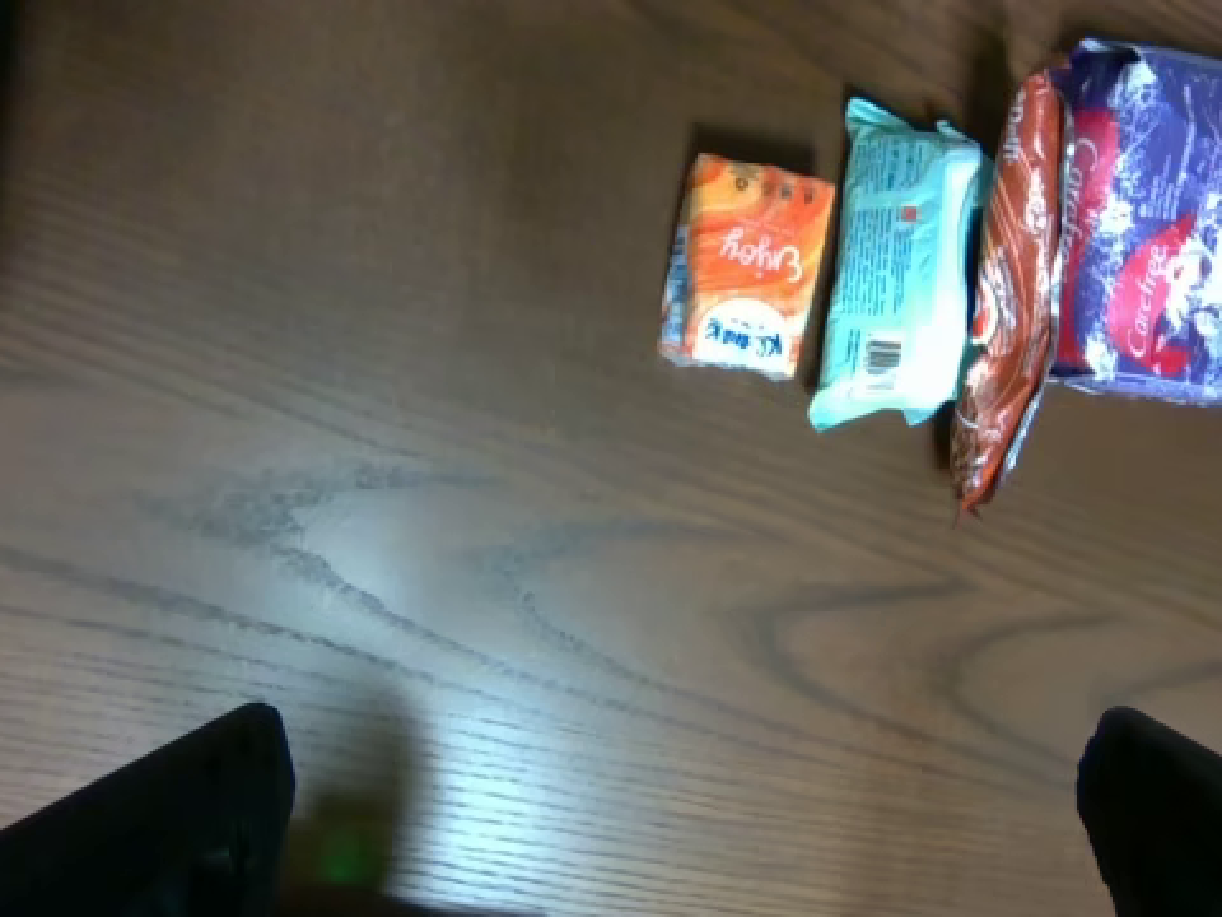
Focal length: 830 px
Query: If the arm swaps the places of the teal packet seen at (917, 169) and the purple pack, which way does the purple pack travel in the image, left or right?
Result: Left
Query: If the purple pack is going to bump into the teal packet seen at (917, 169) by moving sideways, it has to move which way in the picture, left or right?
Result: Left
